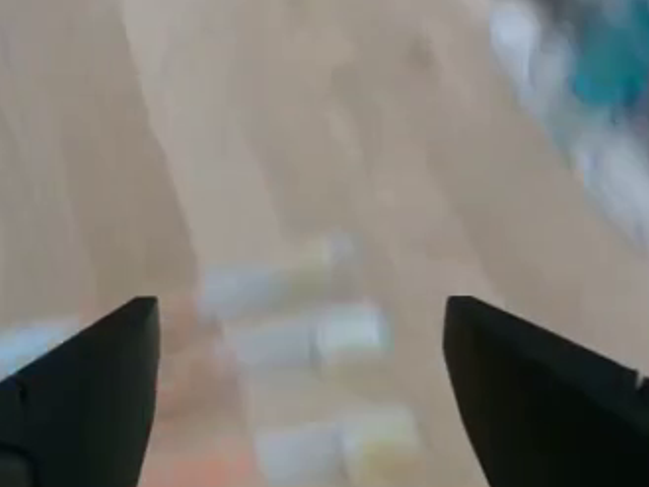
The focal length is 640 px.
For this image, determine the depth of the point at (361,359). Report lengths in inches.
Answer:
Maybe 11.4 inches.
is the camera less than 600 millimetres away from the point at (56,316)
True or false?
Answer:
true
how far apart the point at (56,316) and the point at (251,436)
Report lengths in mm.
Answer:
Roughly 95 millimetres.
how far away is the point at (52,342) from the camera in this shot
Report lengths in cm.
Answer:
Roughly 25.0 centimetres.
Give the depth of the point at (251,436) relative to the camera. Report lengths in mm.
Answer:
257 millimetres or so.
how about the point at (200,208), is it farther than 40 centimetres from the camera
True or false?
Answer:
false
